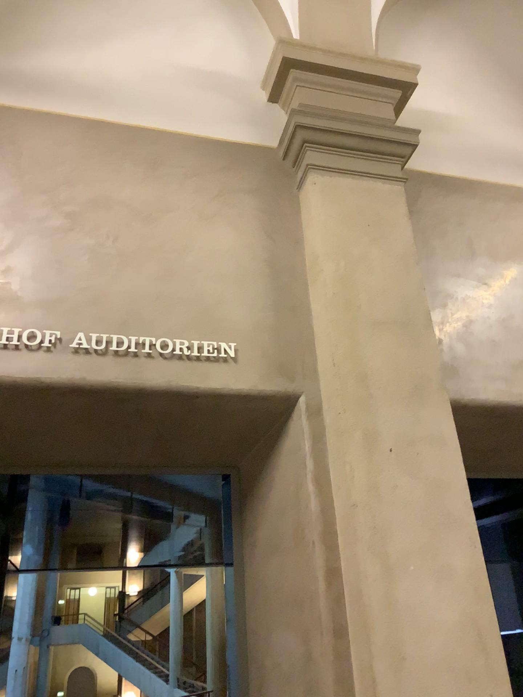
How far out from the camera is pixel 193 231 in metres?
2.87

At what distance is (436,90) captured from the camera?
157 inches

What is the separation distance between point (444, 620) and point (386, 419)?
0.78 m

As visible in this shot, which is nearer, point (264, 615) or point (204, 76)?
point (264, 615)

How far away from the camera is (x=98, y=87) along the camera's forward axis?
10.3ft

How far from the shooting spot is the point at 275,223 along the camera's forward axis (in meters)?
3.03

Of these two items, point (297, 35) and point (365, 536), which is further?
point (297, 35)

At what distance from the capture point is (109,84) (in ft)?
10.4

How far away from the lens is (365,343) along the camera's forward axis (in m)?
2.60

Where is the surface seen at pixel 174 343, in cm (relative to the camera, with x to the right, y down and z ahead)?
(-38, 1, 256)

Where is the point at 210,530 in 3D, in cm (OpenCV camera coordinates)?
(-26, 96, 293)

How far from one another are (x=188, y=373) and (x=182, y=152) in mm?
1284

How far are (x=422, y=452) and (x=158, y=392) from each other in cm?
114

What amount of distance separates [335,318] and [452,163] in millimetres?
1653

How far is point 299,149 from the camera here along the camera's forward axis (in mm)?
3082

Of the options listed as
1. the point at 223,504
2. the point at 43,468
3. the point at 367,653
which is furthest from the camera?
the point at 223,504

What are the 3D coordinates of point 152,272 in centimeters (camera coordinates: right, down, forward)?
(-50, -32, 270)

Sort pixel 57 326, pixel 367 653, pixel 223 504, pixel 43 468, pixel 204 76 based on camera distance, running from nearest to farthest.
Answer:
pixel 367 653
pixel 57 326
pixel 43 468
pixel 223 504
pixel 204 76

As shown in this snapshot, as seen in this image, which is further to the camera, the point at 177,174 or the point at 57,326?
the point at 177,174

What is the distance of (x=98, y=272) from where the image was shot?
2621mm

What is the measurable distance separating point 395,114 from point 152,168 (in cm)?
147

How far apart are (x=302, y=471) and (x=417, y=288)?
3.55 ft

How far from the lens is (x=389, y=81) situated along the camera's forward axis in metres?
3.36
